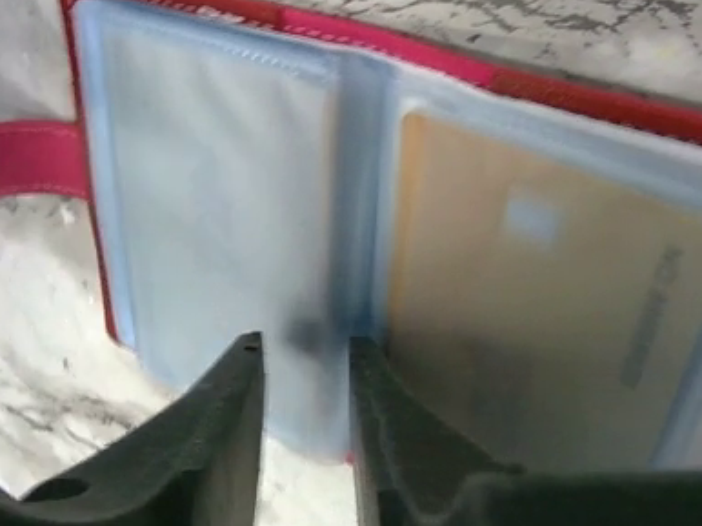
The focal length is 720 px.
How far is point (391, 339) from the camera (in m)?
0.140
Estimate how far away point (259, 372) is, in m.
0.140
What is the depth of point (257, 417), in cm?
14.2
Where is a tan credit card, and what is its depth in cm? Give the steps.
Location: (553, 288)
Opposite edges: (392, 261), (685, 364)
Size in pixels = √((685 − 392)² + (364 − 261)²) = 311 px
Real size ≈ 5.1 cm
Distance from the camera = focal length × real size / size in pixels = 720 × 5.1 / 311 = 11.8 cm
